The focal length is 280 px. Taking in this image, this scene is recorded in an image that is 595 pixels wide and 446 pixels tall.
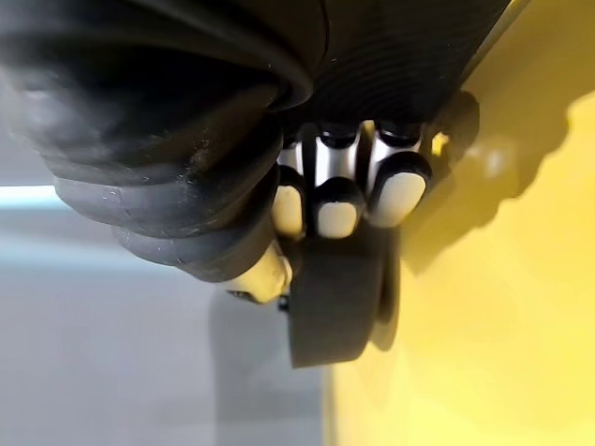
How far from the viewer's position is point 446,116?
0.509ft

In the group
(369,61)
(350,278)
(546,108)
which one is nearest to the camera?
(369,61)

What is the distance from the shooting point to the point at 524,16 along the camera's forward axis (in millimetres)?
112

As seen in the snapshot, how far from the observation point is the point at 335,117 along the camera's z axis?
0.095 metres

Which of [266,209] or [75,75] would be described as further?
[266,209]

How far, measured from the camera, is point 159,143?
1.76 inches

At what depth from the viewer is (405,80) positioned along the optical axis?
0.080 m

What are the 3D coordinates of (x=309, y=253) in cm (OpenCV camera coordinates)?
(0.6, 1.5, 13.7)

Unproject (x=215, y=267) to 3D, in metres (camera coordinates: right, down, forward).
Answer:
(-0.024, 0.013, 0.082)

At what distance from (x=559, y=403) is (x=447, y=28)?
0.125 metres

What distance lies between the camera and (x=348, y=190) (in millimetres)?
121

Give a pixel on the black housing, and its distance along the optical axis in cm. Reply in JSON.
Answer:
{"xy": [335, 308], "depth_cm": 15.7}

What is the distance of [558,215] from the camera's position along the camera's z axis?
0.099m

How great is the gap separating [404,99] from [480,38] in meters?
0.022

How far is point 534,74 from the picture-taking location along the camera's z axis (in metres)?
0.108

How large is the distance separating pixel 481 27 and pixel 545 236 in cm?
7.6

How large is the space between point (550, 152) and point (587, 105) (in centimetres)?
1.7

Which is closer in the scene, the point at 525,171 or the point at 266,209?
the point at 266,209
